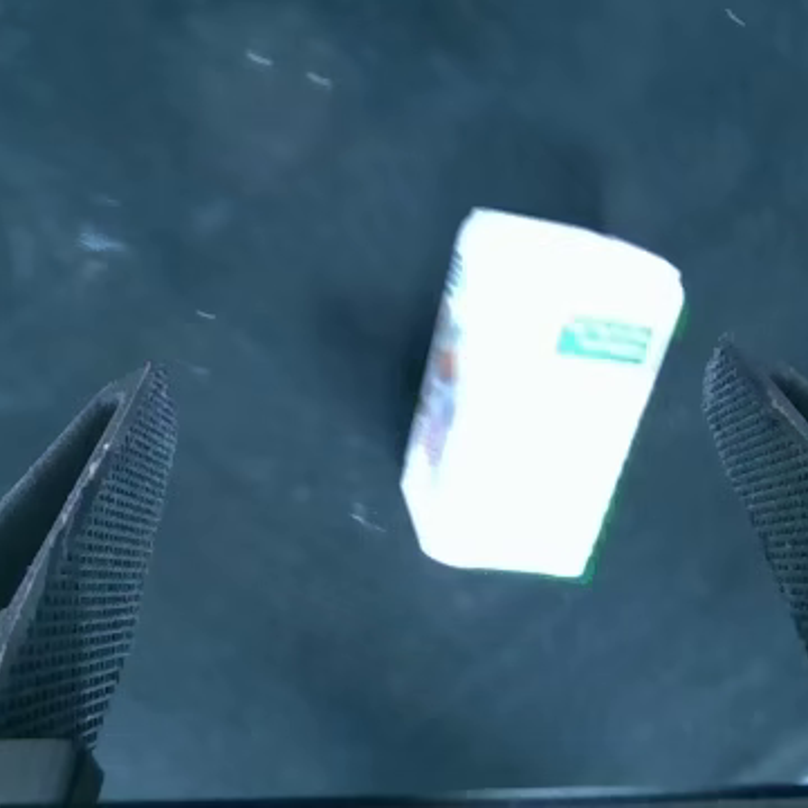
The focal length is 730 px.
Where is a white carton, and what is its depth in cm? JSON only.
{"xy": [562, 304], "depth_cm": 15.1}
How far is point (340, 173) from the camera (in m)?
0.172
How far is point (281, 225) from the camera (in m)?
0.175
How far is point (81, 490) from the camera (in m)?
0.088
